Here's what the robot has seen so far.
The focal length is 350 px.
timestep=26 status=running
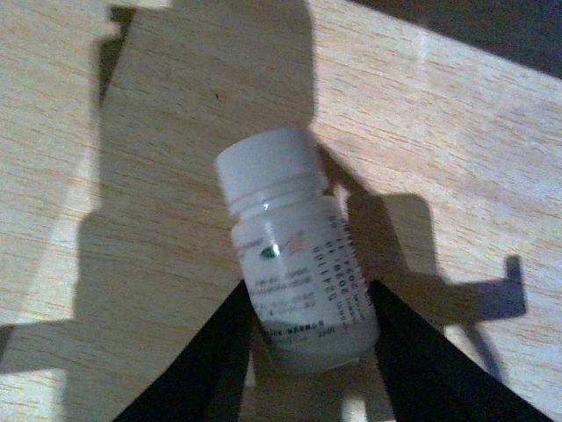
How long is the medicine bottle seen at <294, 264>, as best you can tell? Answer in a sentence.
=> I'd put the medicine bottle seen at <294, 264> at 5.7 cm.
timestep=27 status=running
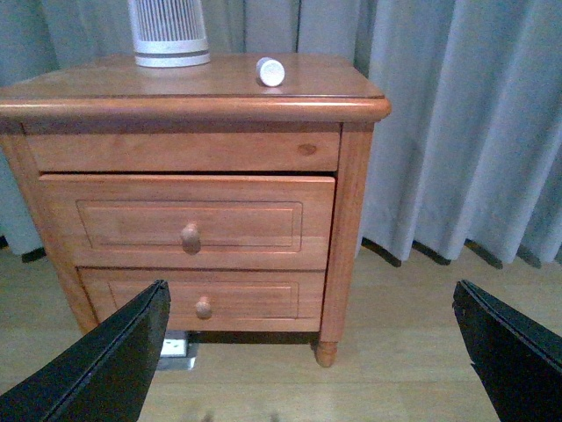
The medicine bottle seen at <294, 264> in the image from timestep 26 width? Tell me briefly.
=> Something like 2.8 cm.
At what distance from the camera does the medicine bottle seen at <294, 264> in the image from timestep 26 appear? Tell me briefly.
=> Looks like 8.0 cm.
